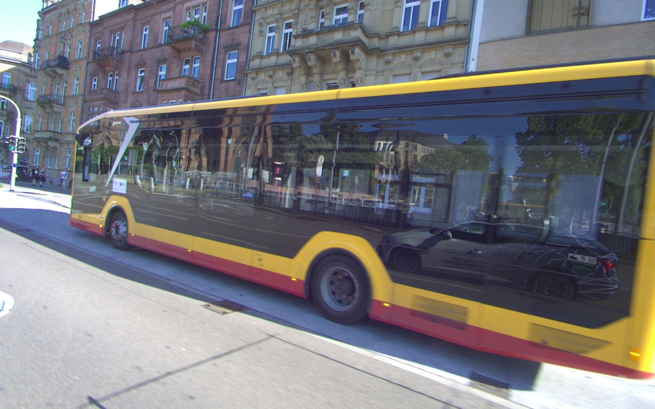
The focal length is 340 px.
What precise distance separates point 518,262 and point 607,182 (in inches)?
110

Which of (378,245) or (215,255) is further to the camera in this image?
(215,255)

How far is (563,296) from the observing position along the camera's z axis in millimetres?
3243

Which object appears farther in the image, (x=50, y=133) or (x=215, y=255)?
(x=50, y=133)

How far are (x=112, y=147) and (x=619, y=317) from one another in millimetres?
9726

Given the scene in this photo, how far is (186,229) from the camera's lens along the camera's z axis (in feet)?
21.0

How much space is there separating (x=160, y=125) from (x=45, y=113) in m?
41.5

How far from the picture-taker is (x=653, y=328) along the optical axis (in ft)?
9.61

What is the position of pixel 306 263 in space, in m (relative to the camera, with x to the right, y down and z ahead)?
(-0.32, 0.69, 4.88)

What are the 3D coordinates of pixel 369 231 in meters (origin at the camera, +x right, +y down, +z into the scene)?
(0.52, 0.23, 4.35)

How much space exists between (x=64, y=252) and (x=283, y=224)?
5.23m

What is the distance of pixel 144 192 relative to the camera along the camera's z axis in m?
7.34

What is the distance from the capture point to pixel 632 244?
3144mm

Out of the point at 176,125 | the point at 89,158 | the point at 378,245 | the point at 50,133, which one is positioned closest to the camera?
the point at 378,245

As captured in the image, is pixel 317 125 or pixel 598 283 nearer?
pixel 598 283

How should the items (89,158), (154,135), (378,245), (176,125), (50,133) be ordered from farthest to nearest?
(50,133) > (89,158) > (154,135) > (176,125) > (378,245)

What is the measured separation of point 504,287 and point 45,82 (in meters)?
50.7

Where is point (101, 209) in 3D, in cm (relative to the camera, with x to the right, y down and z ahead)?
(-554, -11, 821)

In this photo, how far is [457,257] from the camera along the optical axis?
12.3 feet

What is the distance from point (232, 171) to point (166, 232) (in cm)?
302

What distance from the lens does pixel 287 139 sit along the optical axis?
5.26 metres

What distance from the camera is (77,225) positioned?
8848mm

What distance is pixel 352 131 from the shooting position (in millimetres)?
4558
